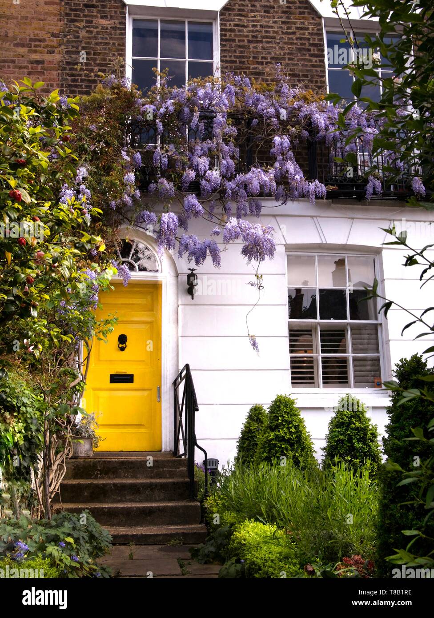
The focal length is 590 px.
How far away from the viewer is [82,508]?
6.20m

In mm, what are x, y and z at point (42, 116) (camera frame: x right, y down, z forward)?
(-1166, -1285, 3963)

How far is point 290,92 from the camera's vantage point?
844 cm

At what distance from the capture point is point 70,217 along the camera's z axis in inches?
156

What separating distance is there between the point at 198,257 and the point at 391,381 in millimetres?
5781

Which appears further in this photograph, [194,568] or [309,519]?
[194,568]

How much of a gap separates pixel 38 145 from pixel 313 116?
5.32 m

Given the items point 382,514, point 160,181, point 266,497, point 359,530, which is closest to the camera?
point 382,514

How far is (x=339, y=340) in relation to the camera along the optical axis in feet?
27.4

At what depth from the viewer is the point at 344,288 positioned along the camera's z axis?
27.7 ft

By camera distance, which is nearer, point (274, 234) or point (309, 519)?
point (309, 519)

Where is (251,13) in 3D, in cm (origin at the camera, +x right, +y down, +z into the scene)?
(51, -444, 889)

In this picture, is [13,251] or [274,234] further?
[274,234]

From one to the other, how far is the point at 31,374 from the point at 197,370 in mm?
2602

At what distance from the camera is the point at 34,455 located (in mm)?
4777

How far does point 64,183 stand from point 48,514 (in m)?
3.90

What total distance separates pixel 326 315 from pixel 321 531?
4.64 m

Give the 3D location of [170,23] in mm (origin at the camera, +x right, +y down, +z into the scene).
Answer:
(-698, -4284, 8906)

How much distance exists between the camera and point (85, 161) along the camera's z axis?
745cm

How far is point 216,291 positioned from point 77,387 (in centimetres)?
302

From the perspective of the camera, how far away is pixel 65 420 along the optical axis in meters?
5.84

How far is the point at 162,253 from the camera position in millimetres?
7691

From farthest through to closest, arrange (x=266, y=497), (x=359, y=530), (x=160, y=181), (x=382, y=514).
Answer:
1. (x=160, y=181)
2. (x=266, y=497)
3. (x=359, y=530)
4. (x=382, y=514)
